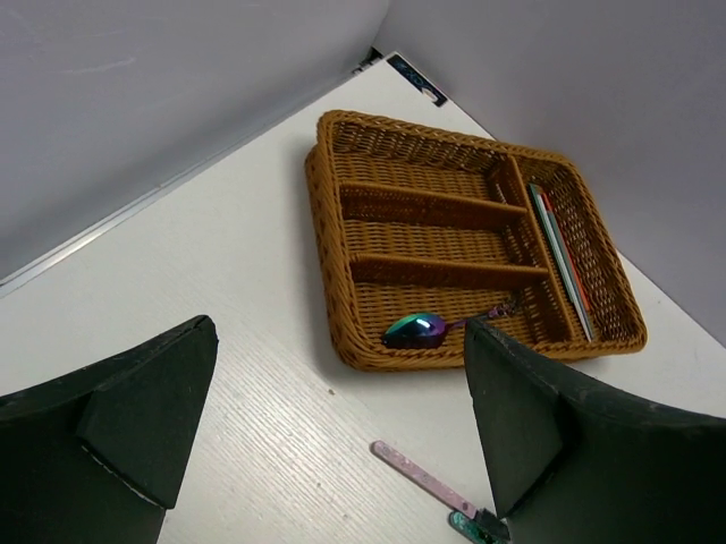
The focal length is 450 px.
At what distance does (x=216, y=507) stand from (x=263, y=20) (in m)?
0.437

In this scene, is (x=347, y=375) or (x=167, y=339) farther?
(x=347, y=375)

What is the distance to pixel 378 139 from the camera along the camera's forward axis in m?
0.537

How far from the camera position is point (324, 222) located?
18.09 inches

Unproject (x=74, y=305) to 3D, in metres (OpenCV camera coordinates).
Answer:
(-0.232, 0.024, 0.365)

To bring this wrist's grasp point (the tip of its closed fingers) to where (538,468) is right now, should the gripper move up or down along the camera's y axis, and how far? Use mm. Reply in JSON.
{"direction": "down", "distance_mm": 21}

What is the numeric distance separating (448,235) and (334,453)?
0.971 ft

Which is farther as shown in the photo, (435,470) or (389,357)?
(435,470)

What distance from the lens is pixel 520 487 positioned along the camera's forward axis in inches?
3.81

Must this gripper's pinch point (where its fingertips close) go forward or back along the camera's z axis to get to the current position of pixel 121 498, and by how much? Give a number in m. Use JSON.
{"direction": "back", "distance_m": 0.058}

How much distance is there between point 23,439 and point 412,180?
0.541 meters

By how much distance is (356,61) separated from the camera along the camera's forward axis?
28.05 inches

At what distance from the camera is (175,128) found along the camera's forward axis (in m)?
0.443

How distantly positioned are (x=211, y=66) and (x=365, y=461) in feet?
1.289

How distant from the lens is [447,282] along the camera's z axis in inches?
19.70

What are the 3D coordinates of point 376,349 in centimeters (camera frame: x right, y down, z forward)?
(1.8, 6.3, 38.1)

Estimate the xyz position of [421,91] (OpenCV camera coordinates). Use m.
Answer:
(0.102, -0.283, 0.677)

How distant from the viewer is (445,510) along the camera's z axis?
407mm

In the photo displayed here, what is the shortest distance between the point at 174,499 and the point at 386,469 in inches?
12.53

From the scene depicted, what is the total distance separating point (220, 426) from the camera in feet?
1.204

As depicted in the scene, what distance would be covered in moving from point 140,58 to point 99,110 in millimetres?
51

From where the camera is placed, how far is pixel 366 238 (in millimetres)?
504

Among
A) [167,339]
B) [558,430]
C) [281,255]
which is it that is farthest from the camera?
[281,255]

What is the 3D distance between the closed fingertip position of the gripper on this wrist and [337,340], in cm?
27.6

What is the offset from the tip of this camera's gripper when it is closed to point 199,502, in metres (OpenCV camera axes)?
(-0.114, 0.157, 0.188)

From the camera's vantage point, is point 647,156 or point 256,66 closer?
point 256,66

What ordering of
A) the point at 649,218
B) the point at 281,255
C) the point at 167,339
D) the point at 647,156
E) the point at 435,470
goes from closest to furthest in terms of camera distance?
the point at 167,339
the point at 435,470
the point at 281,255
the point at 647,156
the point at 649,218
